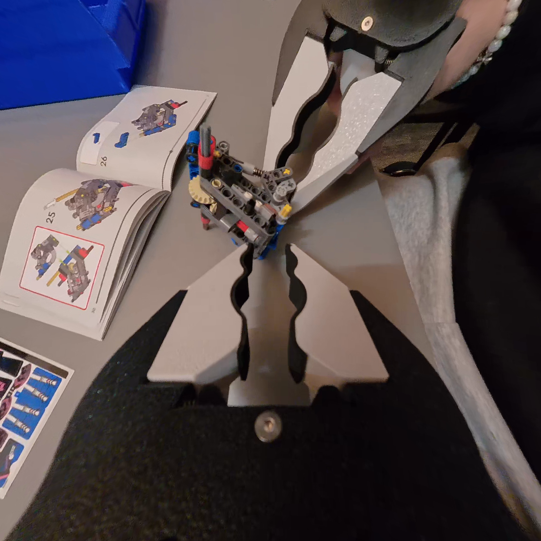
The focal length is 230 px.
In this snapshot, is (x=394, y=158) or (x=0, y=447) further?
(x=394, y=158)

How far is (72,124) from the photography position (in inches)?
9.83

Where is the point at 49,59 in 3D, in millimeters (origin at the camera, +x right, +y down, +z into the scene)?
(-215, -205, 221)

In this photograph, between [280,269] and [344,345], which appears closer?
[344,345]

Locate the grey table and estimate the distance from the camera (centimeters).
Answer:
(163, 262), 18.9 centimeters

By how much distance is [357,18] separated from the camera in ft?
0.408

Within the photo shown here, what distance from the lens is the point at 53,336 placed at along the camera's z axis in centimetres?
17.5

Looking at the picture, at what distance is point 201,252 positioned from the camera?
0.189 m

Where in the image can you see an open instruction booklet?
(102, 222)

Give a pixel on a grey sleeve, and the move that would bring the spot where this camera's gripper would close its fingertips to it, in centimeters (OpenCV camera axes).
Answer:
(425, 234), offset (15.8, -2.2, 7.9)

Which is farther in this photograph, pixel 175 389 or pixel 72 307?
pixel 72 307

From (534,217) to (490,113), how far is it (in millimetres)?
106

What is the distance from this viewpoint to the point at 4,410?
0.160 m

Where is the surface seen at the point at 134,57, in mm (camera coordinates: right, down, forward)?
(-160, -250, 266)

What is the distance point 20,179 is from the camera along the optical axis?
22.9cm

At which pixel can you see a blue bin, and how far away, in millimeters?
(58, 44), 209 millimeters

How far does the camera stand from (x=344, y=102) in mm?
139

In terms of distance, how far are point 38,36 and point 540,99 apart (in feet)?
1.388

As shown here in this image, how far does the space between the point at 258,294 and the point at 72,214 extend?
0.163 m

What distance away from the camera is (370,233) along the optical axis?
0.184 metres

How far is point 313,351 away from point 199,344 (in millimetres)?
36

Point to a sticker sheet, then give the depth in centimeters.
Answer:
[26, 410], 16.0 centimeters
